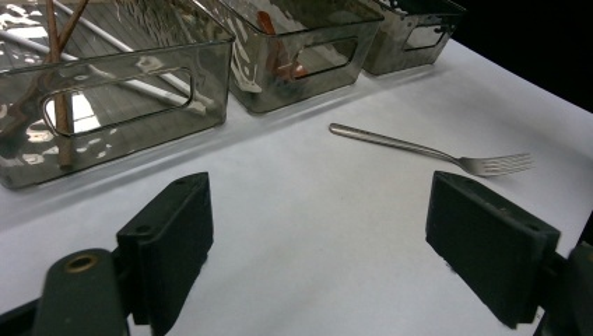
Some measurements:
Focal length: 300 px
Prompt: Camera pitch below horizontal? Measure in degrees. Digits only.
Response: 46

